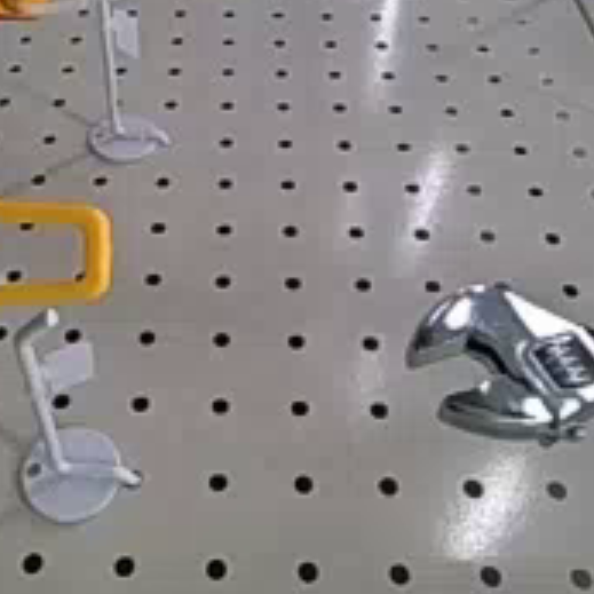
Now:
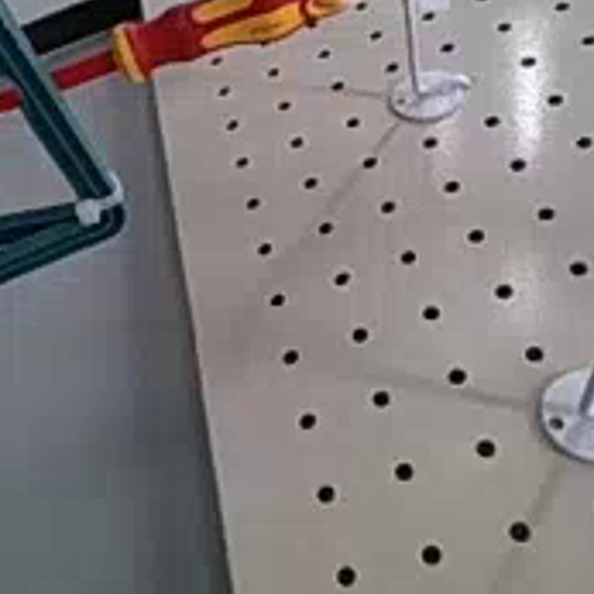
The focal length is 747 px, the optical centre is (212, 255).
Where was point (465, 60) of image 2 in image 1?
[177, 121]
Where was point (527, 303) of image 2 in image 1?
[85, 353]
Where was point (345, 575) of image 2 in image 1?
out of view
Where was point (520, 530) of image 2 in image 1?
out of view
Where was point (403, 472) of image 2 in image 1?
out of view
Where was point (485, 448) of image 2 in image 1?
out of view
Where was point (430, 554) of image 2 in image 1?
out of view
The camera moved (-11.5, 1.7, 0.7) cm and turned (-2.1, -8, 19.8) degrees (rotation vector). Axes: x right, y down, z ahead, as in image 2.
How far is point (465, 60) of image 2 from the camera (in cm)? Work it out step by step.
In image 1: (177, 121)
Lens distortion: small
Corrected for the turn = (177, 121) rotated by (2.1, 8, -19.8) degrees = (231, 95)
Parallax in x = 231 - 465 = -234 px
Pixels from centre = 231 - 212 = 19 px
Depth = (focal length * move right - pixels from centre * move ahead) / parallax = (747 * (-11.5) - 19 * 0.7) / (-234) = (-8590.5 - 13.3) / (-234) = -8603.8 / (-234) = 36.8 cm
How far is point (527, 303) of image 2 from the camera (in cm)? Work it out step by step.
In image 1: (85, 353)
Lens distortion: small
Corrected for the turn = (85, 353) rotated by (2.1, 8, -19.8) degrees = (224, 344)
Parallax in x = 224 - 527 = -303 px
Pixels from centre = 224 - 212 = 12 px
Depth = (focal length * move right - pixels from centre * move ahead) / parallax = (747 * (-11.5) - 12 * 0.7) / (-303) = (-8590.5 - 8.4) / (-303) = -8598.9 / (-303) = 28.4 cm
